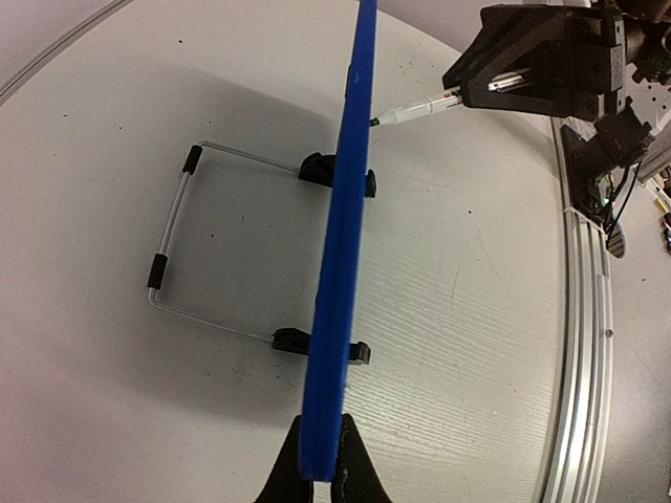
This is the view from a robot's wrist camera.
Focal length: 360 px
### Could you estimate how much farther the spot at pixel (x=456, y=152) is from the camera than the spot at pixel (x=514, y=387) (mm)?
111

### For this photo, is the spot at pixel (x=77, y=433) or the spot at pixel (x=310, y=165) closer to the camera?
spot at pixel (x=77, y=433)

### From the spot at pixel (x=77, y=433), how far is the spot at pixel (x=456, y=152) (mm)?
476

